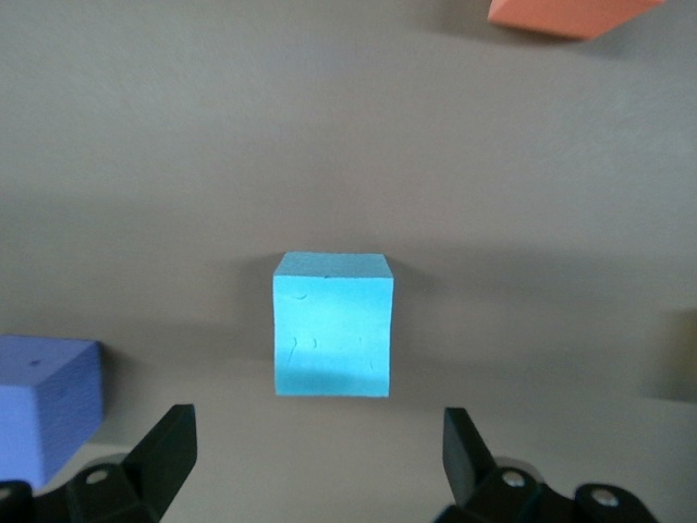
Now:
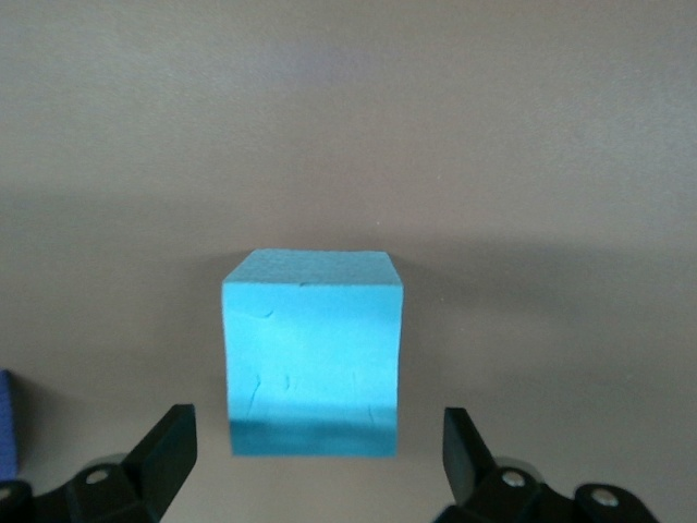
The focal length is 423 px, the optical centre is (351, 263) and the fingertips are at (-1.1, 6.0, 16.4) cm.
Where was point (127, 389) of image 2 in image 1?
[189, 355]
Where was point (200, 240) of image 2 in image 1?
[247, 244]
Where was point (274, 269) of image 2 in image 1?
[305, 266]
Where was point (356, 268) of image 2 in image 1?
[361, 266]
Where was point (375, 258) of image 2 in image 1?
[375, 259]
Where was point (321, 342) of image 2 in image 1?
[338, 316]
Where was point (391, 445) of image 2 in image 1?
[385, 387]
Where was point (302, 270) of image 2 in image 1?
[324, 267]
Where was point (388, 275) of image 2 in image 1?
[383, 271]
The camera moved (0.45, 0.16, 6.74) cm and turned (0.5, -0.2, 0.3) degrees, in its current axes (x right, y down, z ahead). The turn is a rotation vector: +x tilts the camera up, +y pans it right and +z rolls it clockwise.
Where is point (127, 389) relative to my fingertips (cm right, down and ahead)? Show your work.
In image 1: (189, 355)
Lens distortion: small
Corrected for the turn = (189, 355) rotated by (-0.5, 0.2, -0.3) degrees = (191, 360)
Shift in x = 191 - 127 = 64 px
Pixels from centre = 191 - 351 = -160 px
Depth = (focal length * move right - pixels from centre * move ahead) / shift = (423 * 0.45 - (-160) * 6.74) / 64 = (190.35 - (-1078.4)) / 64 = 1268.75 / 64 = 19.8 cm
Right of the camera ≈ -10.6 cm
Down from the camera ≈ 6.0 cm
From the fingertips = (right, down, depth) - fingertips = (-10.6, 6.0, 19.8) - (-1.1, 6.0, 16.4) = (-9.5, 0.0, 3.4) cm
Between the fingers? no
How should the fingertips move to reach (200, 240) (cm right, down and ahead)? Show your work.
In image 1: (247, 244)
Lens distortion: small
Corrected for the turn = (247, 244) rotated by (-0.5, 0.2, -0.3) degrees = (249, 248)
Shift in x = 249 - 200 = 49 px
Pixels from centre = 249 - 351 = -102 px
Depth = (focal length * move right - pixels from centre * move ahead) / shift = (423 * 0.45 - (-102) * 6.74) / 49 = (190.35 - (-687.48)) / 49 = 877.83 / 49 = 17.9 cm
Right of the camera = (x - centre x) * depth / focal length = (200 - 351) * 17.9 / 423 = -6.4 cm
Down from the camera = (y - centre y) * depth / focal length = (240 - 263) * 17.9 / 423 = -1.0 cm
From the fingertips = (right, down, depth) - fingertips = (-6.4, -1.0, 17.9) - (-1.1, 6.0, 16.4) = (-5.3, -7.0, 1.5) cm
Between the fingers? no
